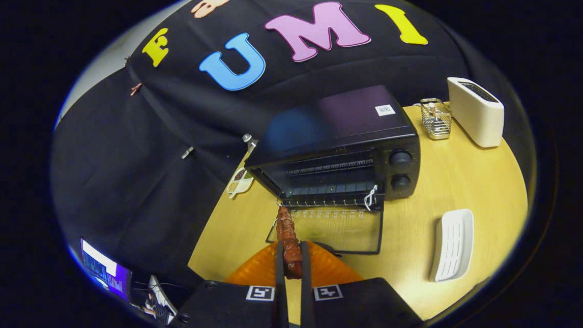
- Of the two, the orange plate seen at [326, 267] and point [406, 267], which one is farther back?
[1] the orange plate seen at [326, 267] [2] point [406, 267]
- [2] point [406, 267]
